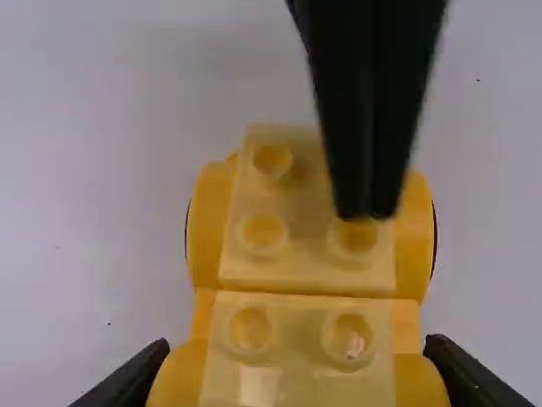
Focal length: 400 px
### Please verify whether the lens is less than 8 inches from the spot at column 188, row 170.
Yes.

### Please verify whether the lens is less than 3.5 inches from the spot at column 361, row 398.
Yes.

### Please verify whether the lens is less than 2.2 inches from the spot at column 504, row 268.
No.

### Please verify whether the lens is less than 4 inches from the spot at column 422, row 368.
Yes.

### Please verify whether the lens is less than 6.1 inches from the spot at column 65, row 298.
Yes.

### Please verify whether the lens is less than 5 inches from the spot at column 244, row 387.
Yes.

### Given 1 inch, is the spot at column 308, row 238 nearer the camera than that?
No.

